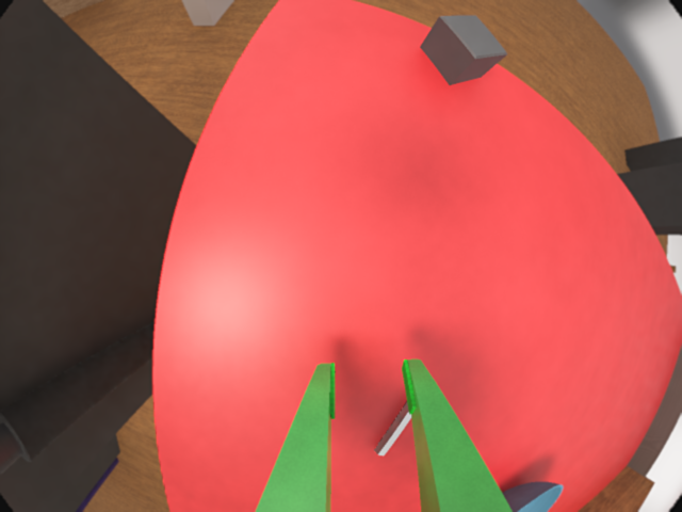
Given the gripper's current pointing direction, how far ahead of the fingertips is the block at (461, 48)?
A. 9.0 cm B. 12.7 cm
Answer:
A.
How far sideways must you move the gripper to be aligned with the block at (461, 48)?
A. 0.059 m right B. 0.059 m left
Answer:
A.
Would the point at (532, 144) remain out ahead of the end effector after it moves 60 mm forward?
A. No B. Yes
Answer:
B.
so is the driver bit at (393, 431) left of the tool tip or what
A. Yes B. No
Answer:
B.
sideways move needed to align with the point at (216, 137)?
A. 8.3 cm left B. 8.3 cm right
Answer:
A.
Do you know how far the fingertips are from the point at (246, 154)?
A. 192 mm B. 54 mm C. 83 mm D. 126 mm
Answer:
D.
